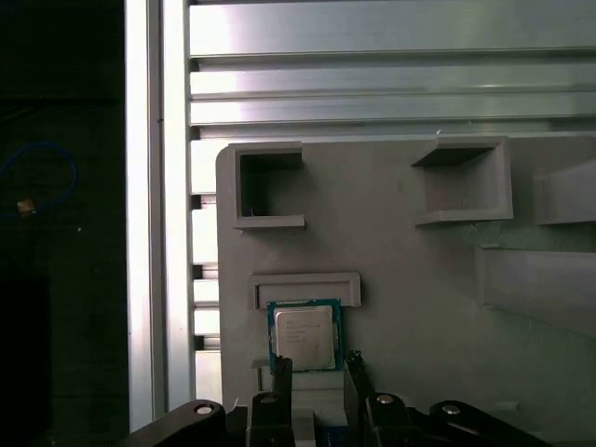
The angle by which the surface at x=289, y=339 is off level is 1 degree.
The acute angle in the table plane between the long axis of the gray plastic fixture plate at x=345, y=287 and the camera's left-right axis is 1 degree.
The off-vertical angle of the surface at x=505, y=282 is 0 degrees.
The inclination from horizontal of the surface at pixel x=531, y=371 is 1 degree.
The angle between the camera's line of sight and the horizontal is 88 degrees.
